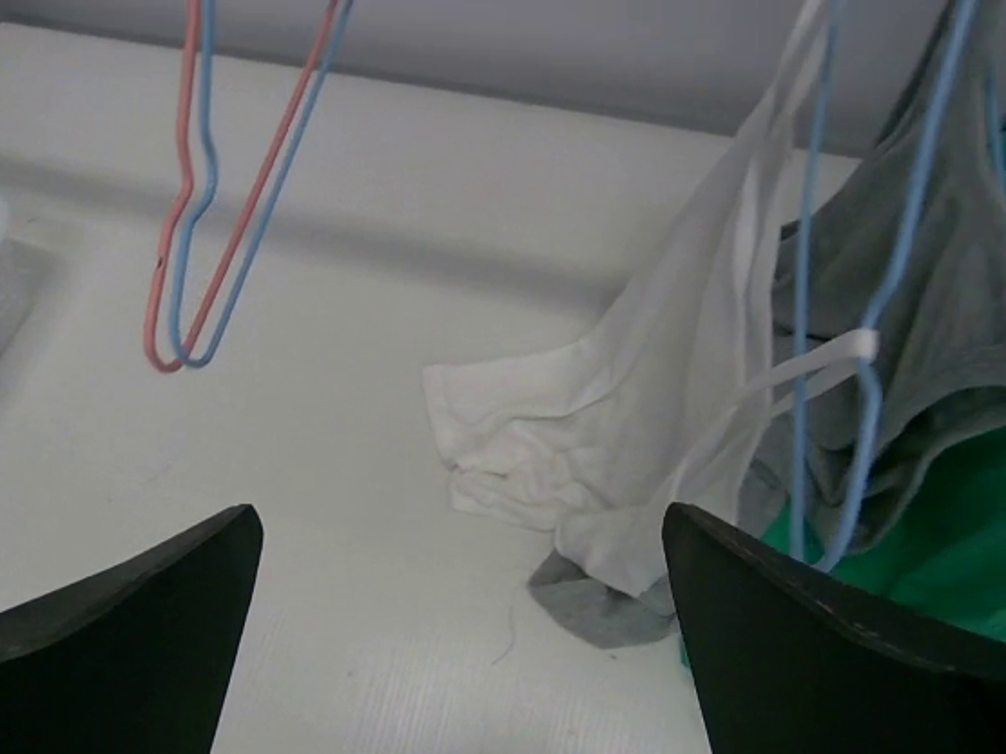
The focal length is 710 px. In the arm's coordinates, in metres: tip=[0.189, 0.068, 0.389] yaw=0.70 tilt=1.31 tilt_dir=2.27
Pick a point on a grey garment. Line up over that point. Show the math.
Grey garment: pixel (959, 357)
Where the gripper would land: (481, 691)
Gap right in the picture ≈ 0.201 m
Gap up in the picture ≈ 0.102 m
Picture right, in the arm's axes = (cos(yaw), sin(yaw)) = (cos(0.70), sin(0.70)) = (0.765, 0.644)
Picture up, in the arm's axes = (-sin(yaw), cos(yaw)) = (-0.644, 0.765)
Move = gap right × picture right + gap up × picture up = 0.201 × (0.765, 0.644) + 0.102 × (-0.644, 0.765) = (0.088, 0.207) m
Target = tip + move = (0.189, 0.068) + (0.088, 0.207) = (0.277, 0.275) m
Distance to move = √(0.088² + 0.207²) = 0.225 m
Already lined up (within 0.02 m)? 0.225 ≥ 0.02, so no
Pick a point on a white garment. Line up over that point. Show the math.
White garment: pixel (573, 439)
Where the gripper would land: (481, 691)
Gap right in the picture ≈ 0.079 m
Gap up in the picture ≈ 0.193 m
Picture right, in the arm's axes = (cos(yaw), sin(yaw)) = (cos(0.70), sin(0.70)) = (0.765, 0.644)
Picture up, in the arm's axes = (-sin(yaw), cos(yaw)) = (-0.644, 0.765)
Move = gap right × picture right + gap up × picture up = 0.079 × (0.765, 0.644) + 0.193 × (-0.644, 0.765) = (-0.064, 0.199) m
Target = tip + move = (0.189, 0.068) + (-0.064, 0.199) = (0.125, 0.267) m
Distance to move = √((-0.064)² + 0.199²) = 0.209 m
Already lined up (within 0.02 m)? 0.209 ≥ 0.02, so no
